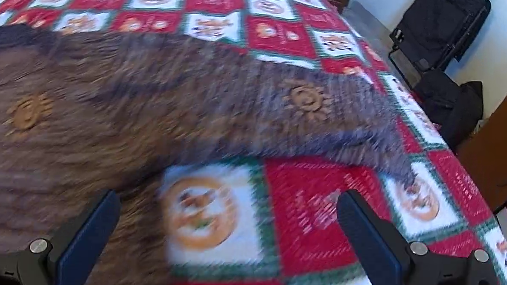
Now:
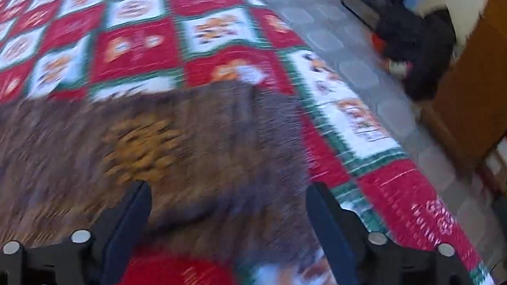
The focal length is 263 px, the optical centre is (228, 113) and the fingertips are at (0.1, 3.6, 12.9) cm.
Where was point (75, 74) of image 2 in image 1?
[234, 37]
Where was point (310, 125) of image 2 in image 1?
[400, 118]
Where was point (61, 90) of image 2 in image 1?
[225, 43]
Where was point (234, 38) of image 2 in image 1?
[352, 53]
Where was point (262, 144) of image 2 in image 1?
[379, 116]
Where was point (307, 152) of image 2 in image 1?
[400, 130]
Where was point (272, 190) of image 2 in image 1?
[388, 140]
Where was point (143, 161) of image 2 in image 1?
[312, 106]
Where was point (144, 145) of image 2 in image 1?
[311, 97]
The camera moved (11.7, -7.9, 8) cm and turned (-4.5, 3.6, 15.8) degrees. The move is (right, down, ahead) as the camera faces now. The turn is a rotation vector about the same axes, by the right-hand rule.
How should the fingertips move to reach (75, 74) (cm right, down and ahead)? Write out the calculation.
Match in image 1: (234, 37)
Lens distortion: too large to triangulate
Depth ≈ 24.1 cm
Right of the camera ≈ -16.2 cm
Down from the camera ≈ -4.1 cm
From the fingertips = (right, down, depth) - fingertips = (-16.2, -4.1, 24.1) - (0.1, 3.6, 12.9) = (-16.3, -7.7, 11.2) cm
Is that point where the fingertips would close? no
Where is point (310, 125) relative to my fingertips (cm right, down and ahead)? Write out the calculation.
Match in image 1: (400, 118)
Lens distortion: too large to triangulate
Depth ≈ 19.4 cm
Right of the camera ≈ 6.2 cm
Down from the camera ≈ 0.9 cm
From the fingertips = (right, down, depth) - fingertips = (6.2, 0.9, 19.4) - (0.1, 3.6, 12.9) = (6.1, -2.7, 6.5) cm
Is that point where the fingertips would close? no
